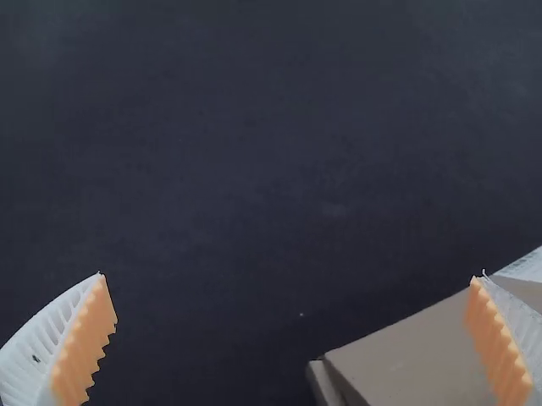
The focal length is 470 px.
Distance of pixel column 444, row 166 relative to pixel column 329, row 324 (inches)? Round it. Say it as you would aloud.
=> Six inches
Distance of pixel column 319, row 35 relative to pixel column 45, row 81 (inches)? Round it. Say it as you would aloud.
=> Eleven inches
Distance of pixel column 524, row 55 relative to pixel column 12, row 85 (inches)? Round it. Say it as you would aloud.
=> Twenty-two inches
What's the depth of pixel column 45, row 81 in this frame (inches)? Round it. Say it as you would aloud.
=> Sixteen inches
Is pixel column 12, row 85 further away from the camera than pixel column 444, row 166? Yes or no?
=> Yes
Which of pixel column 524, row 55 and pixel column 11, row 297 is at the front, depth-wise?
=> Pixel column 11, row 297
